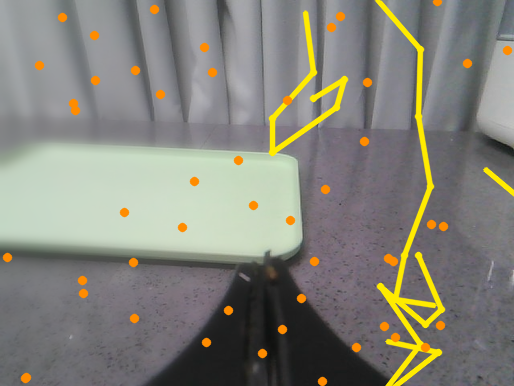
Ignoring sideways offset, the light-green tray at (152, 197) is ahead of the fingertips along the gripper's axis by 28.7 cm.
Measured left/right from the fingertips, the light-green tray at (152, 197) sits 11.2 cm to the left.
